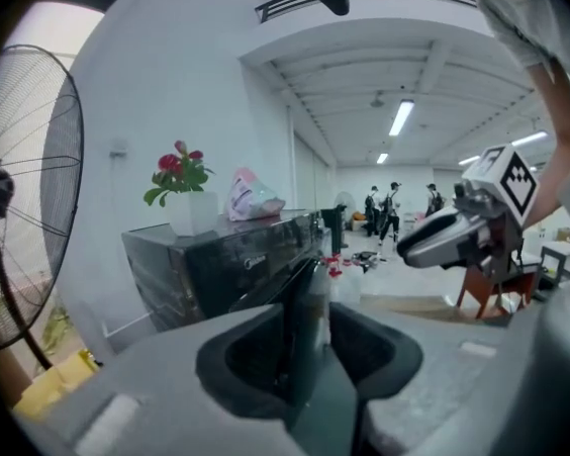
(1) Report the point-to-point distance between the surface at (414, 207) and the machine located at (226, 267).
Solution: 5.86 metres
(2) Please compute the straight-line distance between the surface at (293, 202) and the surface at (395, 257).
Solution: 2.26 metres
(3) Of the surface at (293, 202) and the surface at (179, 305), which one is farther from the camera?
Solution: the surface at (293, 202)
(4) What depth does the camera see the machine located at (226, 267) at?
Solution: 0.20 metres
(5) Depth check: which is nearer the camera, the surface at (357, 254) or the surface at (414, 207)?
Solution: the surface at (357, 254)
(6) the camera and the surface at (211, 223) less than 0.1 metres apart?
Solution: no
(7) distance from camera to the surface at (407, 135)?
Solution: 2.54 metres
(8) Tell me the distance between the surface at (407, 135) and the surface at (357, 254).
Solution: 3.00 metres
